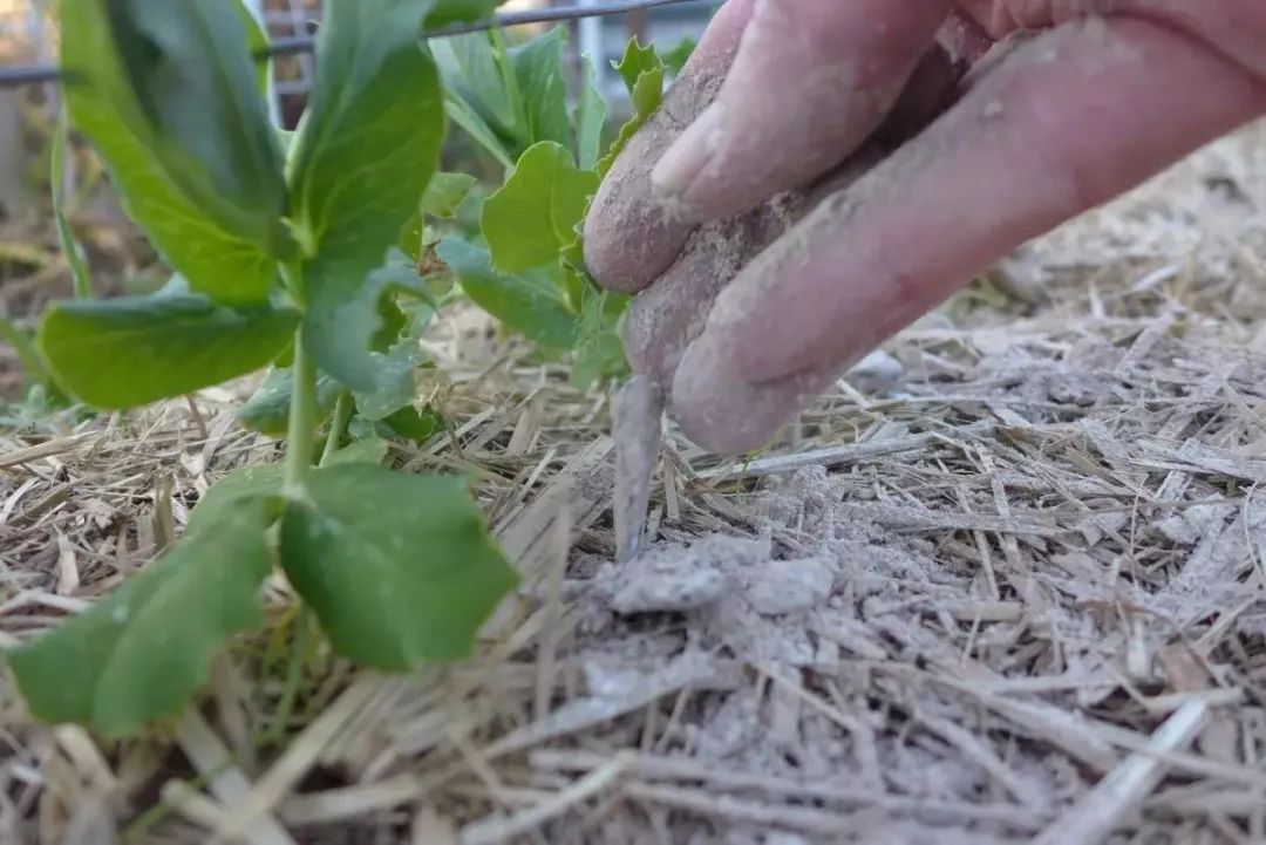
[request] The surface at (1252, 420): how much farther than the surface at (1130, 161) (cm)? Round it.
[reply] about 7 centimetres
[request] The surface at (1182, 464): how much farther than the surface at (900, 263) (cm)? Round it.
[reply] about 5 centimetres
[request] How far does the ash-dusted leaf at (151, 632) lie from the point of view of this shot (cm)? Round it.
[reply] about 21 centimetres
